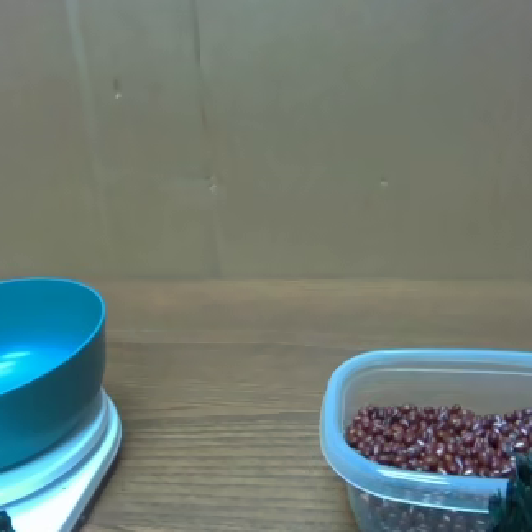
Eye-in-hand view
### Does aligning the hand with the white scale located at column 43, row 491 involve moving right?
no

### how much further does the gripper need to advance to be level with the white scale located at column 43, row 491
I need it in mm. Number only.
166

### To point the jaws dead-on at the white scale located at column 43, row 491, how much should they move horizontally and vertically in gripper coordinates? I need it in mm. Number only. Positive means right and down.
(-123, 168)

